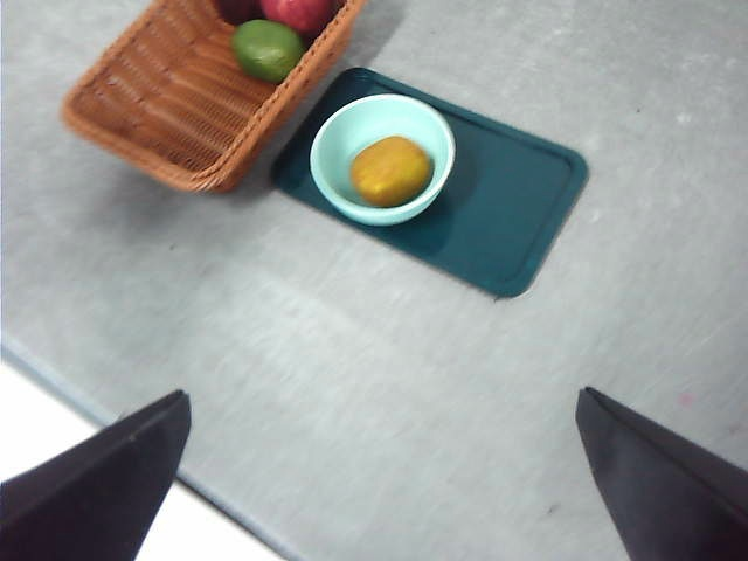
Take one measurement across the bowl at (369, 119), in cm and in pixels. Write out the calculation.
Actual size ≈ 12.1 cm
Edges: (350, 218), (410, 98)
Size in the image = sqrt((410 - 350)^2 + (218 - 98)^2) = 134 px
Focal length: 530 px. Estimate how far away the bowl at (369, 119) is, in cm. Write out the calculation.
Depth = focal length * actual size / size in the image = 530 * 12.1 / 134 = 47.9 cm
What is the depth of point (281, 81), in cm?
51.7
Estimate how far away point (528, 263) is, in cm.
45.2
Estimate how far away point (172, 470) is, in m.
0.12
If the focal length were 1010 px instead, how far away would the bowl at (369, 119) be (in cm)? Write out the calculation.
Depth = focal length * actual size / size in the image = 1010 * 12.1 / 134 = 91.2 cm
